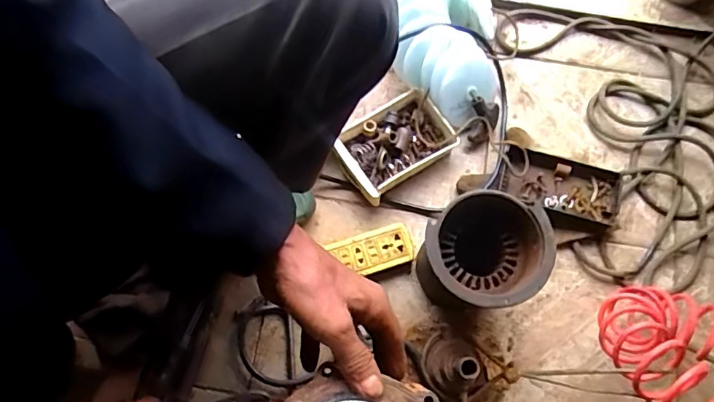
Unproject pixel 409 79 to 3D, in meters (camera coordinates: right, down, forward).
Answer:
(0.084, -0.196, 0.824)

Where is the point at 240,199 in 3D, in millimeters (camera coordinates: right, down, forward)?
(-80, -1, 347)

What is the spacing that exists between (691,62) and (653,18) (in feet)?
0.329

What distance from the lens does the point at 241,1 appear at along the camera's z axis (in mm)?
340

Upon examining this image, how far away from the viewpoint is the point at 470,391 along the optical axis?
2.222ft

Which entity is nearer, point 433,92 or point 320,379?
point 320,379

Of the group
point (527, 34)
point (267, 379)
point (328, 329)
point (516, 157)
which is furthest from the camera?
point (527, 34)

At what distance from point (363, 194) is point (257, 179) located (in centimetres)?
44.1

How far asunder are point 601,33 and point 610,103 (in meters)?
0.137

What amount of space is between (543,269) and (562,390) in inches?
9.81

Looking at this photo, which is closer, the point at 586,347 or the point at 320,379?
the point at 320,379

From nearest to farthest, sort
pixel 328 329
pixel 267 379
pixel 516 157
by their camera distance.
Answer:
pixel 328 329, pixel 267 379, pixel 516 157

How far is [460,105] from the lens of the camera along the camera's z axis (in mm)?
809

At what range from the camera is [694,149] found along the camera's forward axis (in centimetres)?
82.6

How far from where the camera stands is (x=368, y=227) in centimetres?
78.3

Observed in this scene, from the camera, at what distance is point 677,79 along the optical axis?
875 millimetres

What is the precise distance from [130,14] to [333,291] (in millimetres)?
248

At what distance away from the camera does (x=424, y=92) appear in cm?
81.2

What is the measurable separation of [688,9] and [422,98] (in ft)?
1.748

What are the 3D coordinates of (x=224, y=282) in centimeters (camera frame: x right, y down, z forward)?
(-19.6, 12.2, 75.7)

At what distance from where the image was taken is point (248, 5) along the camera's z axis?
338 mm

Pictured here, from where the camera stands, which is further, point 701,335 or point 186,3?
point 701,335

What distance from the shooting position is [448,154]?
0.804m
